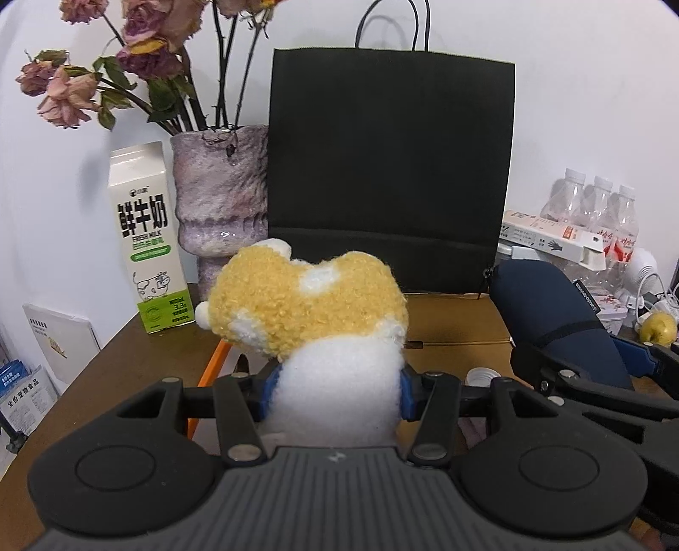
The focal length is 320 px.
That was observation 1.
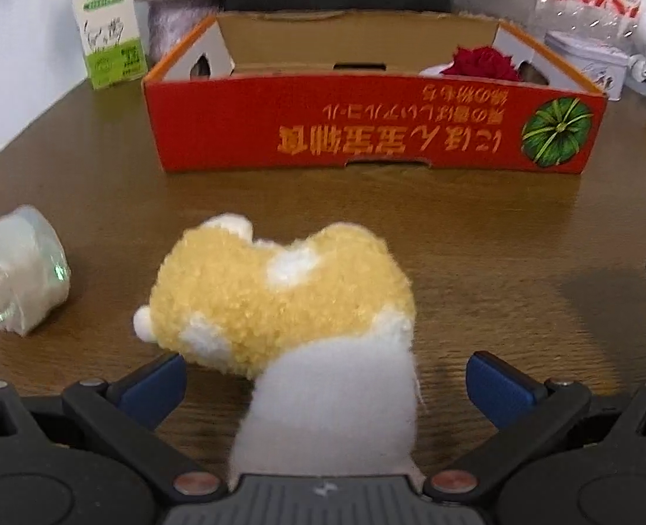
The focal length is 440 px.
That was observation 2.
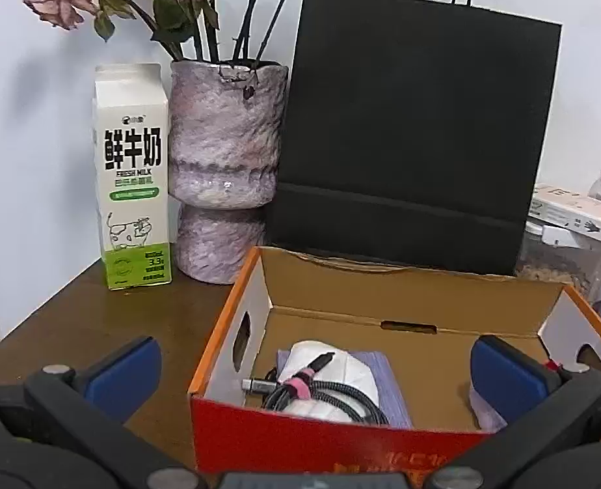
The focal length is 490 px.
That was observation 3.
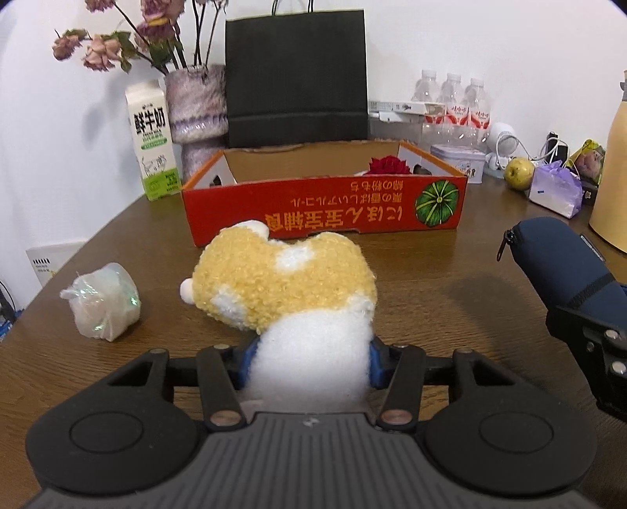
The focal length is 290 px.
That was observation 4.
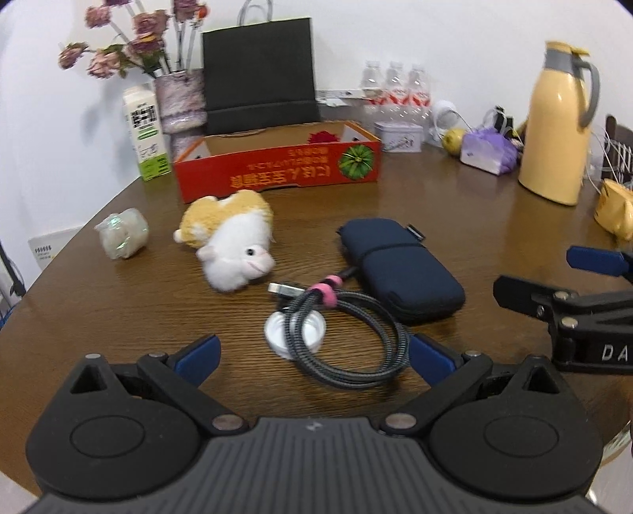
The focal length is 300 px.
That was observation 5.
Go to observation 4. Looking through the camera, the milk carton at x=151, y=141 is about 44.9 cm away.
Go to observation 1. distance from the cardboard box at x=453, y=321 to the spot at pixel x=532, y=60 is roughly 38.8 cm
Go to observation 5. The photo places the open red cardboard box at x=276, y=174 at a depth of 44.0 cm.
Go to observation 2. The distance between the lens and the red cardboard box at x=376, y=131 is 28.0 cm.
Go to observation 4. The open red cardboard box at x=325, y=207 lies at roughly 31.0 cm from the camera.
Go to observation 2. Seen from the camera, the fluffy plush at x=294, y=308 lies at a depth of 14.1 cm.
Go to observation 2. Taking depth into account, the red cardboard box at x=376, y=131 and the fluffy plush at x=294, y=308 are 17.8 cm apart.
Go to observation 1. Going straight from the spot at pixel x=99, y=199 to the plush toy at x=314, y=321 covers 59.7 cm.
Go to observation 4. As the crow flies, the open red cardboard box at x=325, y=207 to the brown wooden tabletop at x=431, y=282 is 13.6 cm.
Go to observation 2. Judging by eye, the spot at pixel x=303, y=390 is 12.1 cm from the camera.
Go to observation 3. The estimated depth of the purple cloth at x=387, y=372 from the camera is 41.0 cm.
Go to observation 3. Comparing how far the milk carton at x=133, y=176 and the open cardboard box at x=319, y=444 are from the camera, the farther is the milk carton.
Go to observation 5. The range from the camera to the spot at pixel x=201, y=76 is 54.7 cm.
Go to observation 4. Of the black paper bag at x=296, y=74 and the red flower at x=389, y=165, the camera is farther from the black paper bag.
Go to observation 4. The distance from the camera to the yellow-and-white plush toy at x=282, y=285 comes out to 13.0 cm.
